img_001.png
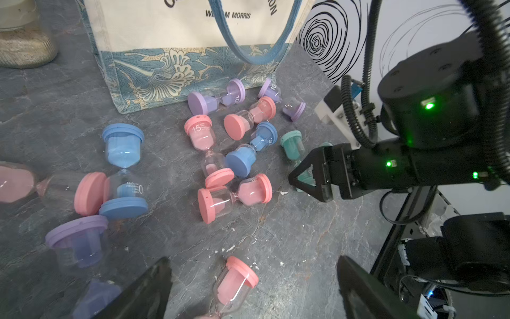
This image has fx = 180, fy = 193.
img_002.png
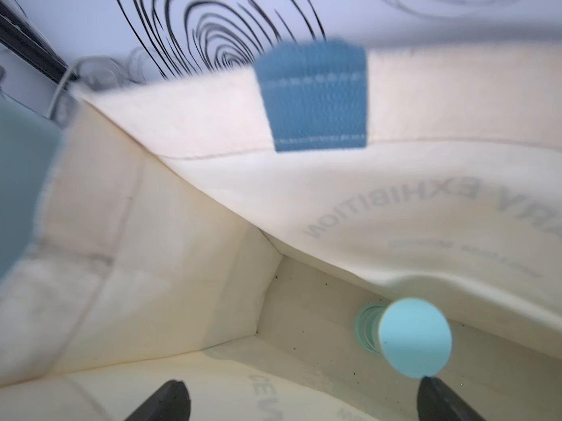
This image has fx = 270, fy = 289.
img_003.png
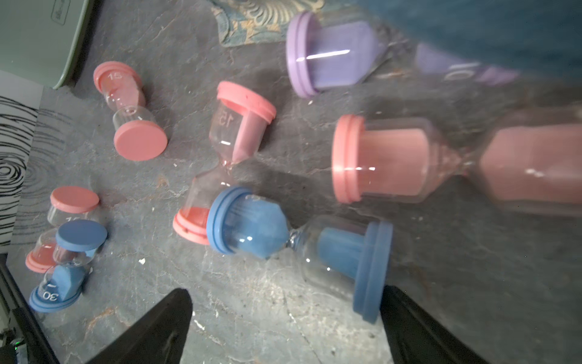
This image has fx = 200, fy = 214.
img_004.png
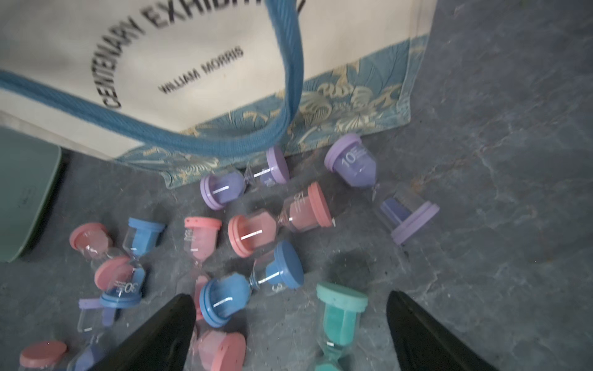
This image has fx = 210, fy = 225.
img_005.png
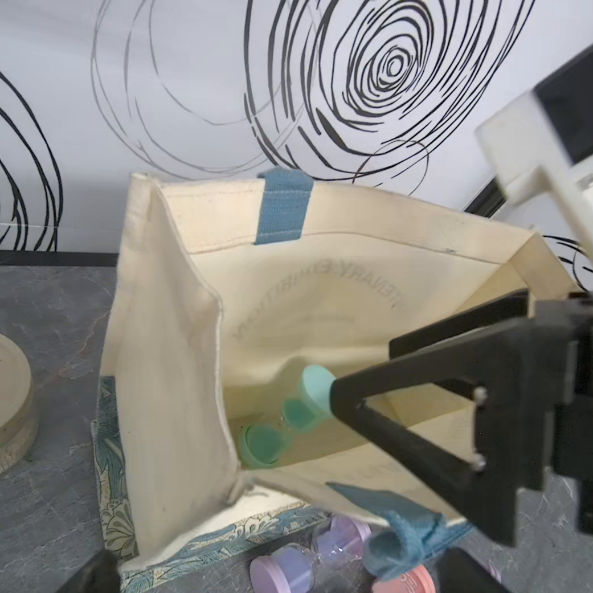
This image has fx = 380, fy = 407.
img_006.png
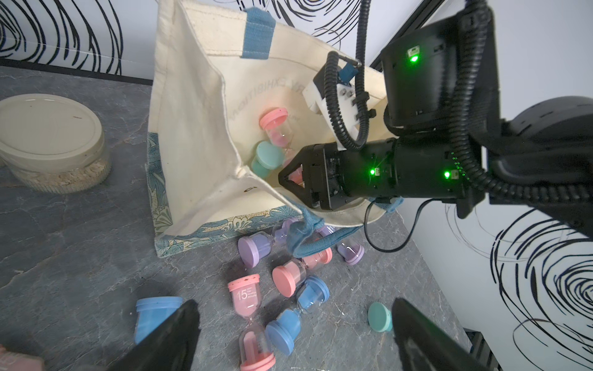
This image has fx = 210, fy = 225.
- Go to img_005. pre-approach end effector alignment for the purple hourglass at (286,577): Right by 0.2 in, then down by 7.1 in
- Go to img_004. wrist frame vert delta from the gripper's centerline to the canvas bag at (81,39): Up by 4.2 in
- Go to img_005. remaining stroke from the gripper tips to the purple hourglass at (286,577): 4.6 in
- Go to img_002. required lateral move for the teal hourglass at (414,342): Right
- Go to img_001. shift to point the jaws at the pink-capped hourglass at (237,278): Left by 0.7 in, then down by 4.4 in
